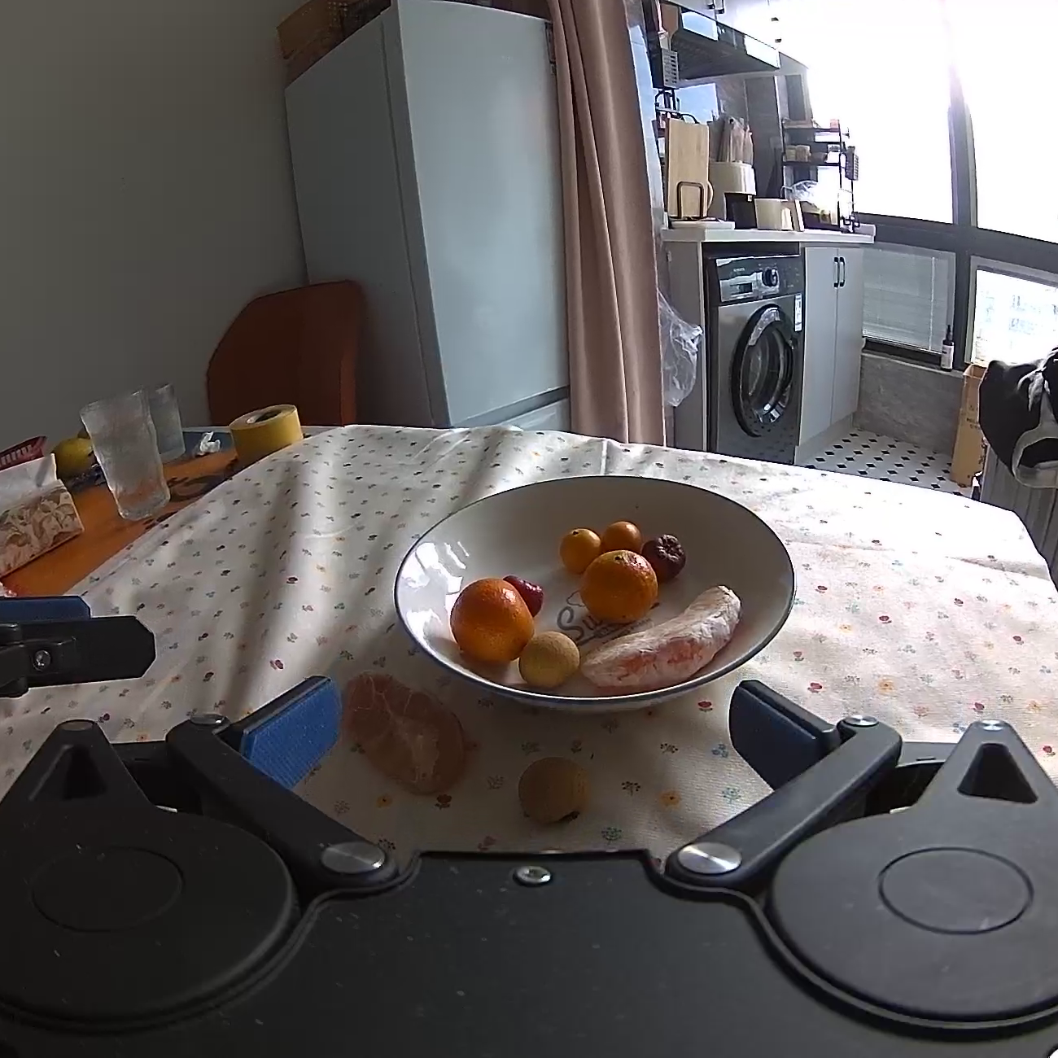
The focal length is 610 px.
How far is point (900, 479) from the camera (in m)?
2.02
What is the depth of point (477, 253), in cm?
105.9
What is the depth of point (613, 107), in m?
1.06
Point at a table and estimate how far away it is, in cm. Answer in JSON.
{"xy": [882, 653], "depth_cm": 27.4}
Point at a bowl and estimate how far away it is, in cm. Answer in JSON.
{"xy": [434, 570], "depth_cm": 33.9}
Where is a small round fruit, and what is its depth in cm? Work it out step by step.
Pixel: (552, 789)
Edge pixels: (518, 799), (588, 781)
Size in pixels = √((588 − 518)² + (799 − 781)²) = 72 px
Real size ≈ 2.7 cm
Distance from the camera = focal length × real size ÷ size in pixels = 610 × 2.7 ÷ 72 = 22.9 cm
